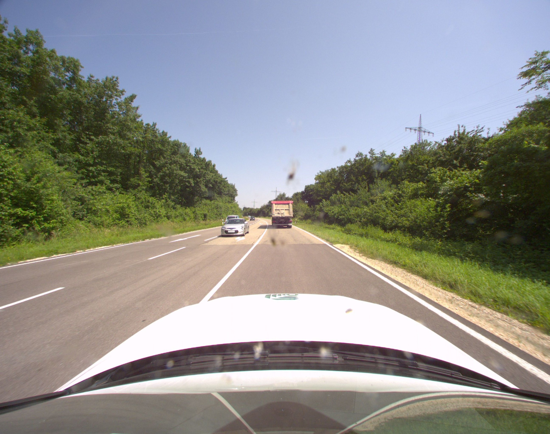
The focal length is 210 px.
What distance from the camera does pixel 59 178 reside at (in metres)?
13.5

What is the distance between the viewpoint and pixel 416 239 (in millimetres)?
9742

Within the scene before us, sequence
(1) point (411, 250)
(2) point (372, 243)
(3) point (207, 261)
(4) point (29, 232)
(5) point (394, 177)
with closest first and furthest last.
(3) point (207, 261), (1) point (411, 250), (2) point (372, 243), (4) point (29, 232), (5) point (394, 177)

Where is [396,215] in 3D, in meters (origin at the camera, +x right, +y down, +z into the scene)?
(9.51, -0.01, 16.61)

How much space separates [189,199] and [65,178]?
38.1 meters

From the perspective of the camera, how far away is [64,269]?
621cm

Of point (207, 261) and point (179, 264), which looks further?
point (207, 261)

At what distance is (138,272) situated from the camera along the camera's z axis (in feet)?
19.1

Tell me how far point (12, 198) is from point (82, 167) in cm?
2098

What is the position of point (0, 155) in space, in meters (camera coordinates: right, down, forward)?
(-13.54, -2.88, 9.99)

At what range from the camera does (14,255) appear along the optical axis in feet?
26.8

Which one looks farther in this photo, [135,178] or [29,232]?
[135,178]

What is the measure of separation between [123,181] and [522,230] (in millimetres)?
49897

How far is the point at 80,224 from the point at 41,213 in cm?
436

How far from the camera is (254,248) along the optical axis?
9.66 meters

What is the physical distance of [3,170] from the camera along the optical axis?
32.7ft

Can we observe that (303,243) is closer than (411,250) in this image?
No

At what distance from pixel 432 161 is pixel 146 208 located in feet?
111

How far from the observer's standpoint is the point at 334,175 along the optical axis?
137ft

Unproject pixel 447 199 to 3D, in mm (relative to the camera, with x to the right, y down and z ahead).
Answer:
(9249, -860, 11292)

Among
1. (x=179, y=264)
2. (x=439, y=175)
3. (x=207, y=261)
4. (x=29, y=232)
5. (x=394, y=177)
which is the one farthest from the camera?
(x=394, y=177)

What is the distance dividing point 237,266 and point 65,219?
13727 millimetres

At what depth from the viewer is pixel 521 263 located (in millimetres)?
5806
